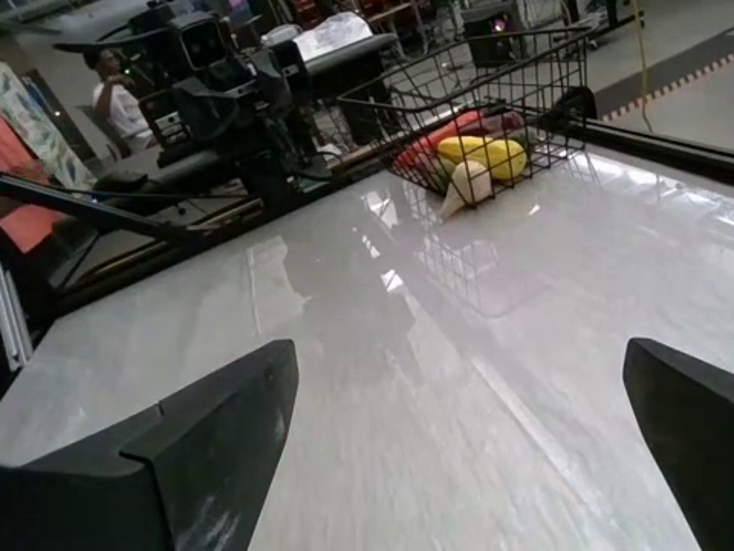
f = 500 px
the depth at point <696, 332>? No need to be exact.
11 in
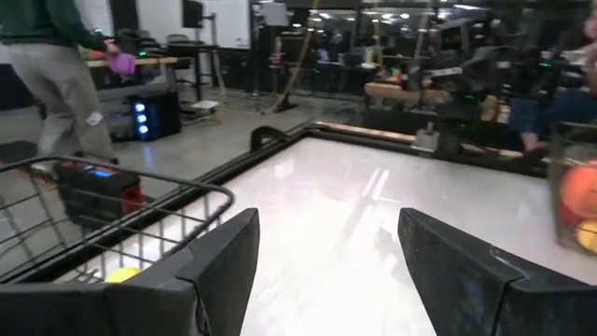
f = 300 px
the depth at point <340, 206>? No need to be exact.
19 in
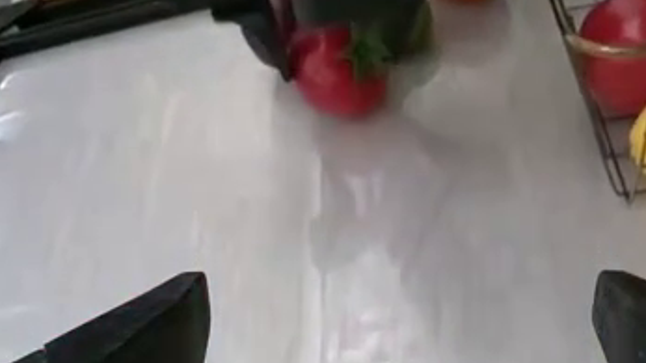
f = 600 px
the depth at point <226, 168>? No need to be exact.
17 in
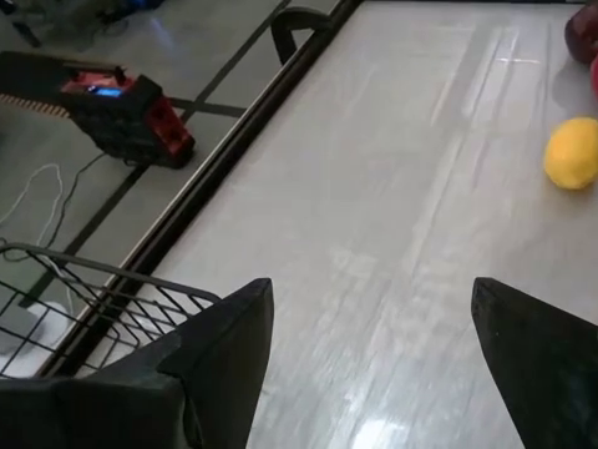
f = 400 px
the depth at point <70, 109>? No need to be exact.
74 in
